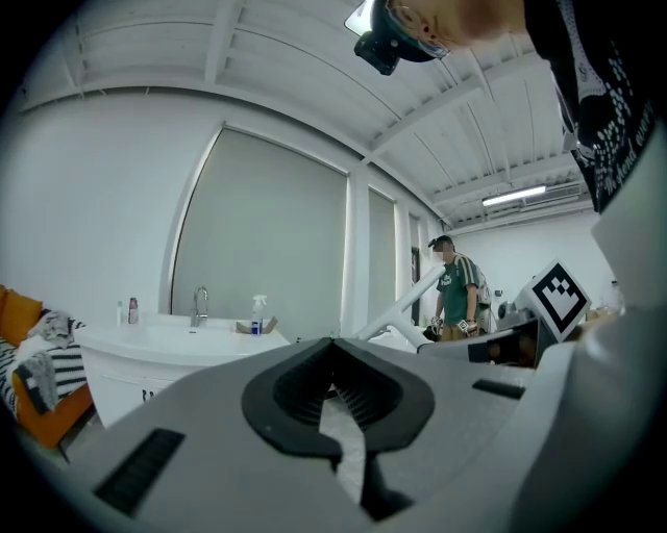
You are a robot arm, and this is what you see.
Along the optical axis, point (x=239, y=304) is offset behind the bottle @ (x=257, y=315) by 27.4 centimeters.
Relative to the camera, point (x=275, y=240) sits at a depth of 132.8 centimeters.
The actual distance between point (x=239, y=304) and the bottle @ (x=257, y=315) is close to 40.9 centimeters.
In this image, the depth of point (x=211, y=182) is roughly 102.7 centimeters.
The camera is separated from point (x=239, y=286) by 112.6 centimeters.
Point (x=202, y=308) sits 93.3 centimeters from the camera.
